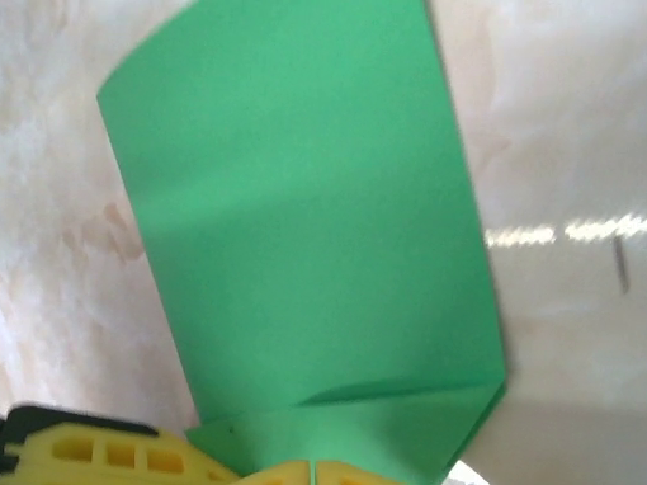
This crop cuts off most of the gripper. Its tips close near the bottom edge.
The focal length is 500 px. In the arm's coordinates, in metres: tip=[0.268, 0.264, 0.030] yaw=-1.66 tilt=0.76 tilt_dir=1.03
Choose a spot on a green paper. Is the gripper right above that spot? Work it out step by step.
Green paper: at (281, 123)
Where the gripper would land: (377, 445)
Gap right in the image: about -0.025 m
Gap up in the image: about 0.070 m
Image right, in the arm's axes = (cos(yaw), sin(yaw)) = (cos(-1.66), sin(-1.66)) = (-0.089, -0.996)
Image up, in the arm's axes = (-sin(yaw), cos(yaw)) = (0.996, -0.089)
Move = gap right * image right + gap up * image up = -0.025 * (-0.089, -0.996) + 0.070 * (0.996, -0.089) = (0.072, 0.019) m
New position = tip + move = (0.268, 0.264) + (0.072, 0.019) = (0.340, 0.283) m
Length of the move = sqrt(0.072^2 + 0.019^2) = 0.074 m
Lined up (within 0.02 m)? 0.074 >= 0.02, so no
